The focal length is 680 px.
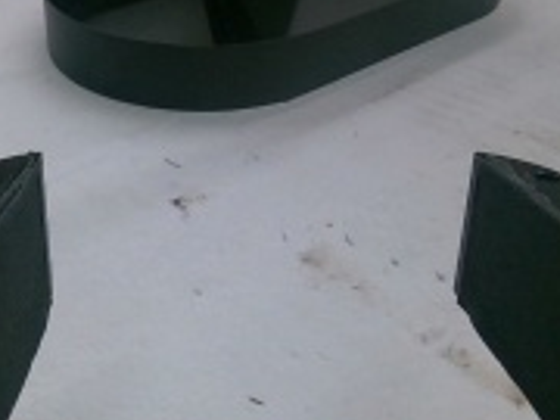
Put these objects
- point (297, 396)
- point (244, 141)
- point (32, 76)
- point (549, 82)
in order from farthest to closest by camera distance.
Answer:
point (549, 82)
point (32, 76)
point (244, 141)
point (297, 396)

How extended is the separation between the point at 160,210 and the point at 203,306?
0.047m

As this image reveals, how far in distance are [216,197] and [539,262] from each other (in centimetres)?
15.6

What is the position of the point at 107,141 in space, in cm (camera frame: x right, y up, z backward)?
(-6.8, 2.7, -26.1)

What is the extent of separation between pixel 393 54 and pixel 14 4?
0.211 metres

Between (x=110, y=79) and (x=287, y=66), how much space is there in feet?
0.248

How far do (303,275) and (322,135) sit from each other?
0.084m

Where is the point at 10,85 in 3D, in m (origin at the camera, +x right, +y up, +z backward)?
(-0.122, 0.056, -0.291)

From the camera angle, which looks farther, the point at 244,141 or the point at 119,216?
the point at 244,141

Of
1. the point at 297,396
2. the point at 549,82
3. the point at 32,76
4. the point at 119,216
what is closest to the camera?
the point at 297,396

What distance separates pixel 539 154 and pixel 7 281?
0.240m

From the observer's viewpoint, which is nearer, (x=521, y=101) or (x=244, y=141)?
(x=244, y=141)

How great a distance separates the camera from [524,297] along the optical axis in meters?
0.098

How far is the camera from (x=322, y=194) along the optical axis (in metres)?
0.245

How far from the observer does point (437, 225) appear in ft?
0.776

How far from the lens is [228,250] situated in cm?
21.6

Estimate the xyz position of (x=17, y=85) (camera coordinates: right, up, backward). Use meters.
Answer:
(-0.119, 0.056, -0.292)

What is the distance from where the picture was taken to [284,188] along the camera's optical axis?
0.245m

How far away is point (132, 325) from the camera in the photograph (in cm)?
18.8

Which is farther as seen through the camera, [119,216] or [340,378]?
[119,216]

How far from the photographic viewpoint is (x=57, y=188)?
234 millimetres

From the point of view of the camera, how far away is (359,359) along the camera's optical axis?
0.186m

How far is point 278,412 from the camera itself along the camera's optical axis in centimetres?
17.0
